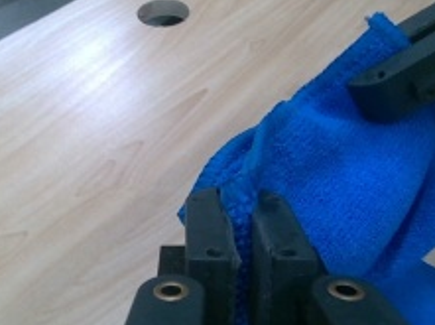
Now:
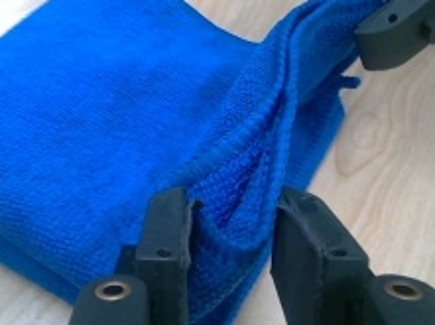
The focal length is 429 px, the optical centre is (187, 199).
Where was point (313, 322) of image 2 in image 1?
on the gripper
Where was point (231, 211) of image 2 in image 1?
moved
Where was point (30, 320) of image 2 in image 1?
out of view
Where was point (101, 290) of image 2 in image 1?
on the gripper
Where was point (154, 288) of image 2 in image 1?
on the gripper
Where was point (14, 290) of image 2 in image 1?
out of view
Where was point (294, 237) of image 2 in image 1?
on the gripper
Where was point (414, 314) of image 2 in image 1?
on the gripper
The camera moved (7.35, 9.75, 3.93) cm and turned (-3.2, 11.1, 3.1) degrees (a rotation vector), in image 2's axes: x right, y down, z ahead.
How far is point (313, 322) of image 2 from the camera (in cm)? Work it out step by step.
Match in image 1: it moves with the camera, so can't triangulate
Estimated depth ~ 7.5 cm
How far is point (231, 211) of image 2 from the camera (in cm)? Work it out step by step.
Match in image 1: it moved, so can't triangulate
Estimated depth ~ 10.1 cm
